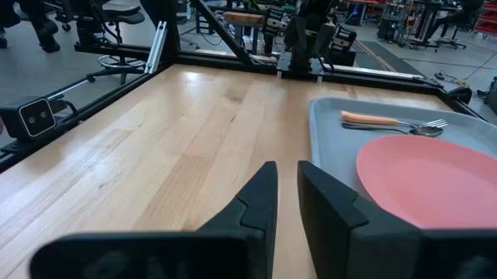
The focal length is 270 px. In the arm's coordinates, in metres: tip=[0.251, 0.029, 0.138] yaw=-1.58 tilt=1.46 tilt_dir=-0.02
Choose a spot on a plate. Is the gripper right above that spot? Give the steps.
Plate: at (450, 179)
Going straight down, the gripper lands: below the picture
Offset right in the picture ≈ 0.253 m
Offset up in the picture ≈ 0.205 m
Picture right, in the arm's axes = (cos(yaw), sin(yaw)) = (cos(-1.58), sin(-1.58)) = (-0.009, -1.000)
Picture up, in the arm's axes = (-sin(yaw), cos(yaw)) = (1.000, -0.009)
Move = offset right × picture right + offset up × picture up = 0.253 × (-0.009, -1.000) + 0.205 × (1.000, -0.009) = (0.203, -0.255) m
Goal = tip + move = (0.251, 0.029) + (0.203, -0.255) = (0.454, -0.226) m
Distance to move = √(0.203² + (-0.255)²) = 0.326 m
Lined up (within 0.02 m)? 0.326 ≥ 0.02, so no
